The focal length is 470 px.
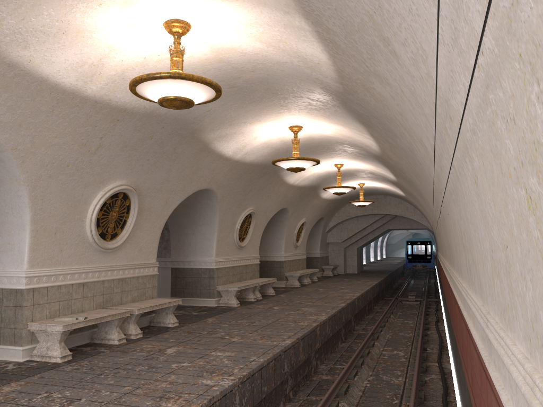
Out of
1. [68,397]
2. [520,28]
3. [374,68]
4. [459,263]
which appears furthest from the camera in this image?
[68,397]

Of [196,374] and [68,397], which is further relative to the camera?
[196,374]

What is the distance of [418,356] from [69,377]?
711cm

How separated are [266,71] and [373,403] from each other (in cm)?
575

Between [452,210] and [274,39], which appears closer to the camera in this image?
[452,210]

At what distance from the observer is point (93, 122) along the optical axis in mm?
6558

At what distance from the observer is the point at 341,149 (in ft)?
39.0

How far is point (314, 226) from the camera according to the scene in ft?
76.1

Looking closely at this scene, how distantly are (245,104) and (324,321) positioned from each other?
484 centimetres

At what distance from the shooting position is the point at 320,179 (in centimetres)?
1630

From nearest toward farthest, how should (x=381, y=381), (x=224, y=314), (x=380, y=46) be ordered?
(x=380, y=46)
(x=381, y=381)
(x=224, y=314)

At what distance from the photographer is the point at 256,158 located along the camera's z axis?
11.3 metres

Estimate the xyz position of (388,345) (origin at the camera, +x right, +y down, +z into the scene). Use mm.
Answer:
(3134, 3817, 12606)

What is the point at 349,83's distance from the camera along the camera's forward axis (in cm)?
549

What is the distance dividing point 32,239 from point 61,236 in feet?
1.74

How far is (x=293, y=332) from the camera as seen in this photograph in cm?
841

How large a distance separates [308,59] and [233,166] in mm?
5624

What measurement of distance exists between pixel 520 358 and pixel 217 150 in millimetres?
8670

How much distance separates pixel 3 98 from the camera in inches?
208

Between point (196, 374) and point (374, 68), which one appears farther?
point (196, 374)

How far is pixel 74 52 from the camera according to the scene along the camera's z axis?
5.31 meters

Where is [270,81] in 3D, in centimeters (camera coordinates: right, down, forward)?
(-1, -182, 700)

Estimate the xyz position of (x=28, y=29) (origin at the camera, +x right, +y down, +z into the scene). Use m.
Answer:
(-2.44, -1.75, 4.73)
